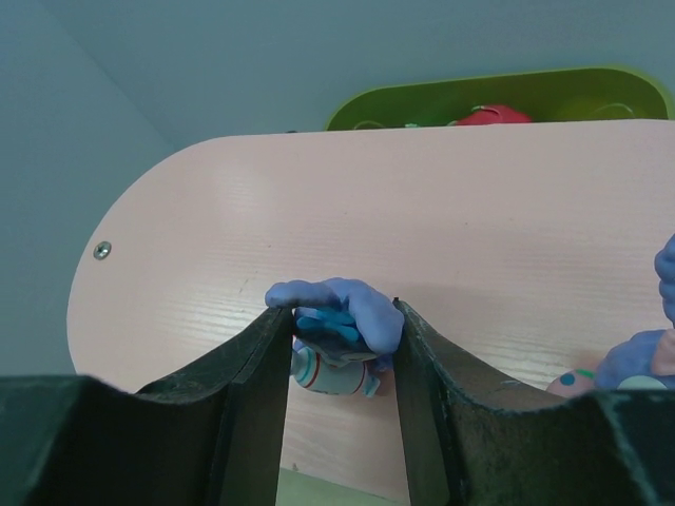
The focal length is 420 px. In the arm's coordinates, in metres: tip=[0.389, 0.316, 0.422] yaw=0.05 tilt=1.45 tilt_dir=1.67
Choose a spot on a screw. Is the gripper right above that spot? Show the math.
Screw: pixel (103, 247)
Where the gripper would land: (342, 309)
Offset right in the image ≈ -0.174 m
Offset up in the image ≈ 0.083 m
Image right, in the arm's axes = (cos(yaw), sin(yaw)) = (cos(0.05), sin(0.05)) = (0.999, 0.050)
Image up, in the arm's axes = (-sin(yaw), cos(yaw)) = (-0.050, 0.999)
Move = offset right × image right + offset up × image up = -0.174 × (0.999, 0.050) + 0.083 × (-0.050, 0.999) = (-0.178, 0.074) m
Goal = tip + move = (0.389, 0.316) + (-0.178, 0.074) = (0.211, 0.390) m
Length of the move = √((-0.178)² + 0.074²) = 0.193 m
Lined up (within 0.02 m)? 0.193 ≥ 0.02, so no
